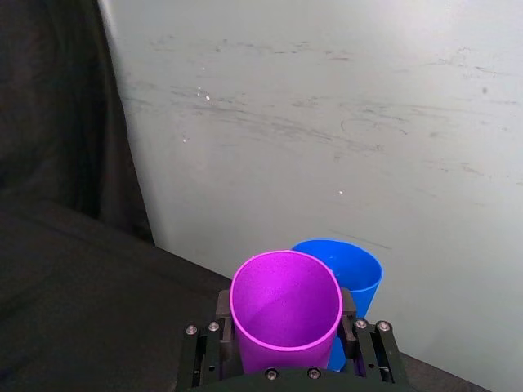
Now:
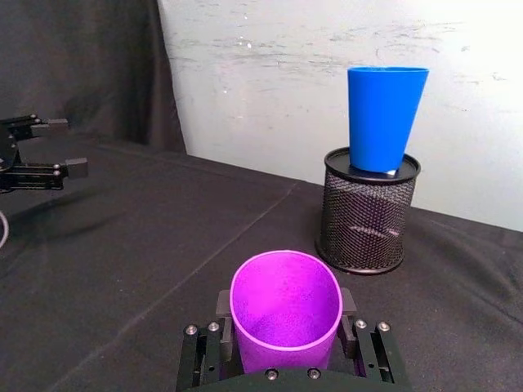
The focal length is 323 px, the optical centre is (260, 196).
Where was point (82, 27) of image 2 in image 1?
[14, 77]
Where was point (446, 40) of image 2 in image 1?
[415, 123]
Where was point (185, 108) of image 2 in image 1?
[144, 150]
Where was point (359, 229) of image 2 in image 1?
out of view
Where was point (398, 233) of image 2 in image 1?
out of view
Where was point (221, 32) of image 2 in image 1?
[177, 79]
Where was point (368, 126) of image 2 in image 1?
hidden
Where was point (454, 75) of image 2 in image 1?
[423, 160]
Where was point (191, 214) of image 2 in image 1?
[114, 356]
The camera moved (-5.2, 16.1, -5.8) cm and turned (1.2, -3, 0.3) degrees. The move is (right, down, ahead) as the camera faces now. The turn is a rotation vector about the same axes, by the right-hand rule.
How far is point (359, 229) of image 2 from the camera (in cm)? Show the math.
In image 1: out of view, so can't triangulate
Depth: about 28.3 cm
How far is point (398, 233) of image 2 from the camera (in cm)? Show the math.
In image 1: out of view, so can't triangulate
Depth: about 28.9 cm
